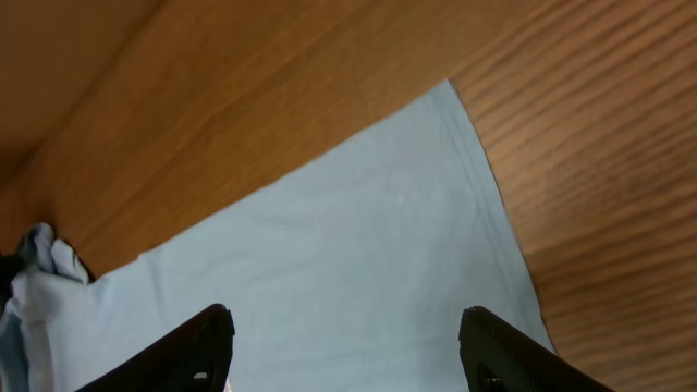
Is the fabric @ (346, 261) beyond where the jaws end up after a 280 millimeters advance along their pointing direction? Answer yes or no.
No
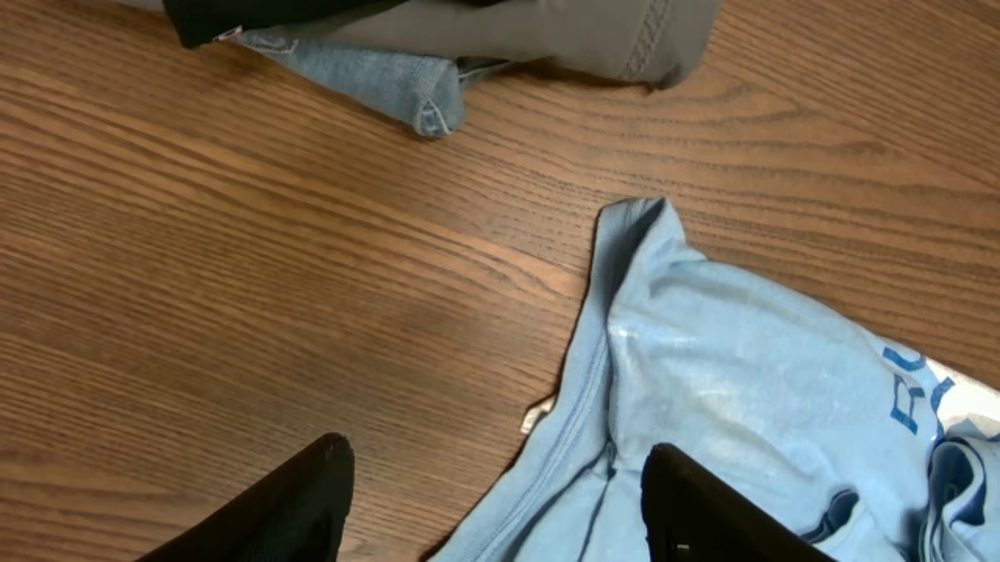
Is the fabric @ (622, 39) beyond where the jaws end up after a 300 millimeters advance along their pointing direction? Answer yes or no.
No
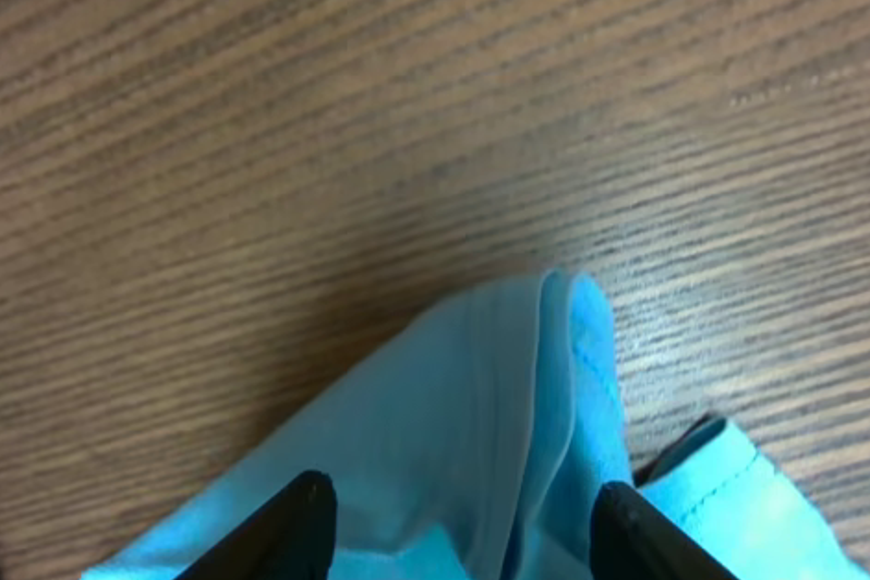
Is the fabric @ (462, 431) beyond where the jaws end up after a 10 millimeters advance along their pointing direction? Answer yes or no.
Yes
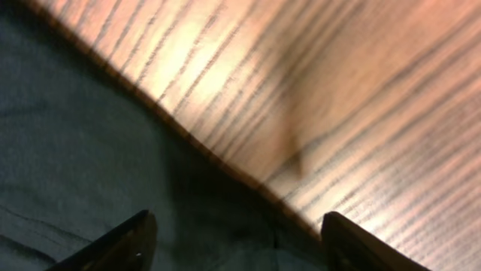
Is the black garment @ (98, 164) beyond where the jaws end up after a 47 millimeters advance along their pointing direction? Answer yes or no.
No
